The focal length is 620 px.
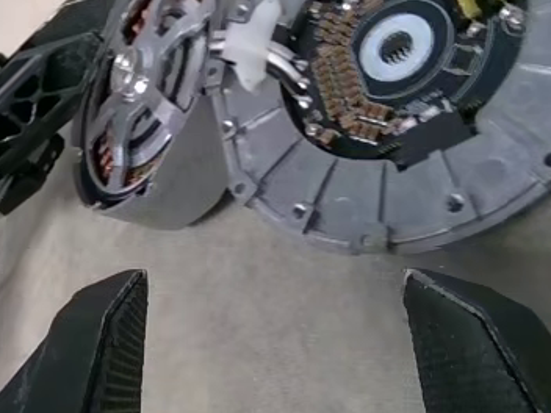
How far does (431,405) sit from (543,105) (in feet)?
0.208

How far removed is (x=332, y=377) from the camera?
15.2 cm

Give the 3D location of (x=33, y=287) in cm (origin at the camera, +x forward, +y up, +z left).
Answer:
(28.3, -3.8, 11.4)

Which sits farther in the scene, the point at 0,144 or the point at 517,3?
the point at 0,144

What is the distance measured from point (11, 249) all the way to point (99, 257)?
0.314ft

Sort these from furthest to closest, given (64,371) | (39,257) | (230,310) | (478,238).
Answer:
(39,257), (230,310), (478,238), (64,371)

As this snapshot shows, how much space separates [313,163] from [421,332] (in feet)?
0.205

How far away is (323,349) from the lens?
0.156 m

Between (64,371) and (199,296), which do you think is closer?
(64,371)

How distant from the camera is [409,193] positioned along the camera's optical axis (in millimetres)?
138

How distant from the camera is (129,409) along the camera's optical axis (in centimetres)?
7.9

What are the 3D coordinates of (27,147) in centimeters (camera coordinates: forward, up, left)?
(22.8, 2.2, 9.4)

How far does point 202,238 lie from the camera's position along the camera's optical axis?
0.672ft

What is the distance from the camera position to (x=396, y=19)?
0.151 meters

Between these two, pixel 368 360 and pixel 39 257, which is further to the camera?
pixel 39 257

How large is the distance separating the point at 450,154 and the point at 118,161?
0.104 meters

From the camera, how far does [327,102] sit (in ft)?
0.517

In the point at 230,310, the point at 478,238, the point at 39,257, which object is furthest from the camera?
the point at 39,257

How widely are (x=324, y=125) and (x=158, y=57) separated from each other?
63 millimetres

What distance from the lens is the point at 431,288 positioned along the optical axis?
97 mm

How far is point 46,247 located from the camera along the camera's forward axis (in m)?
0.285

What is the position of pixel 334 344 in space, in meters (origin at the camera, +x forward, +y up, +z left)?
(0.154, -0.034, -0.014)

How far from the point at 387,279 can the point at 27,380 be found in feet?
0.315
